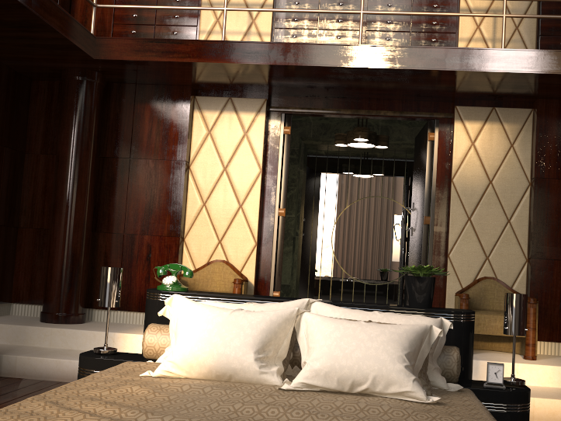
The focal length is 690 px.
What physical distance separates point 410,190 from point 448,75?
259cm

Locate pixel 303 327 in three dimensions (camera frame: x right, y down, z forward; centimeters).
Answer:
(9, 44, 260)

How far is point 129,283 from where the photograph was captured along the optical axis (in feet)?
18.0

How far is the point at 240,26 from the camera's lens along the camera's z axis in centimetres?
565

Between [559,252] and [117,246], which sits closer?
[559,252]

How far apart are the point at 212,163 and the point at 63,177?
115 cm

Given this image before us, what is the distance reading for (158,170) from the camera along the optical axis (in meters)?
5.53

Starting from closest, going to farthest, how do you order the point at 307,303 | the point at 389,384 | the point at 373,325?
the point at 389,384 < the point at 373,325 < the point at 307,303

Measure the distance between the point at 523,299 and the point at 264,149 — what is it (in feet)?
10.0

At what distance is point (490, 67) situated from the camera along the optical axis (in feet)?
15.2

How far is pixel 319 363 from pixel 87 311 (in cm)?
357

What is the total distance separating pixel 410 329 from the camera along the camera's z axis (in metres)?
2.49

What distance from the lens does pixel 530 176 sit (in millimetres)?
5247

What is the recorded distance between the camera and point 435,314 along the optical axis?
3.09 meters

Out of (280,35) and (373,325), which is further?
(280,35)

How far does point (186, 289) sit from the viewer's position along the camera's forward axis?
3.35 meters

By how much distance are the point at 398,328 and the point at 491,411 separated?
2.17 ft

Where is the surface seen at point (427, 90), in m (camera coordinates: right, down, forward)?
(1.12, -0.91, 5.20)

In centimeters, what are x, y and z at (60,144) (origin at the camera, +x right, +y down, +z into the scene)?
(-167, -50, 528)

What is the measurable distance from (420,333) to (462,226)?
2937 mm

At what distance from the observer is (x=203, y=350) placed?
2462mm

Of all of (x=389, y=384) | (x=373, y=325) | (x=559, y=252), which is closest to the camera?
(x=389, y=384)

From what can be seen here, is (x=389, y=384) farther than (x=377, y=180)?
No
